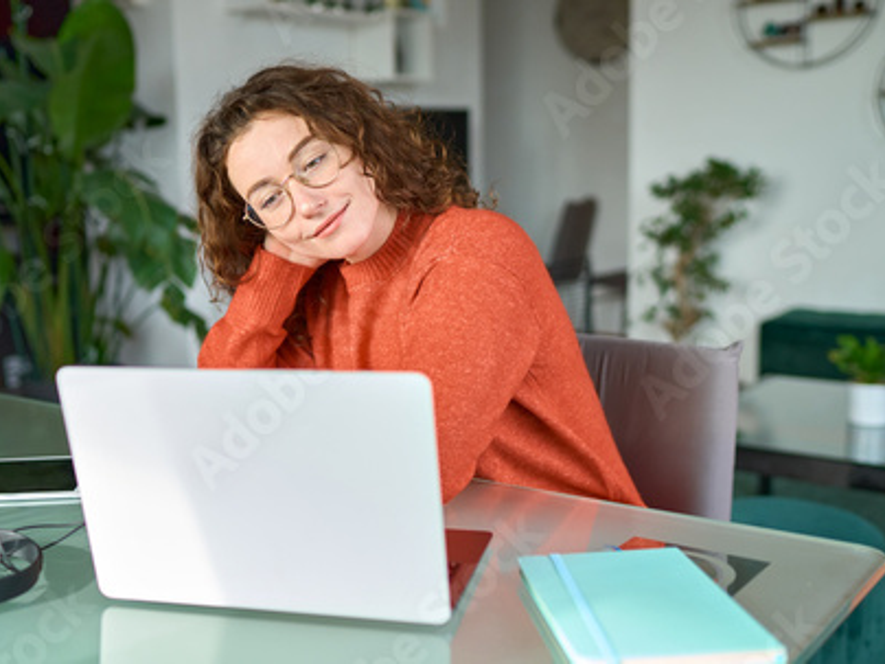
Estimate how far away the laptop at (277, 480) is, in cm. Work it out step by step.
Edge pixels: (78, 491), (441, 499)
Real size ≈ 27.2 cm
Size in pixels = sqrt((441 - 78)^2 + (499 - 491)^2) = 363 px
Focal length ≈ 940 px
Depth = focal length * real size / size in pixels = 940 * 27.2 / 363 = 70.4 cm
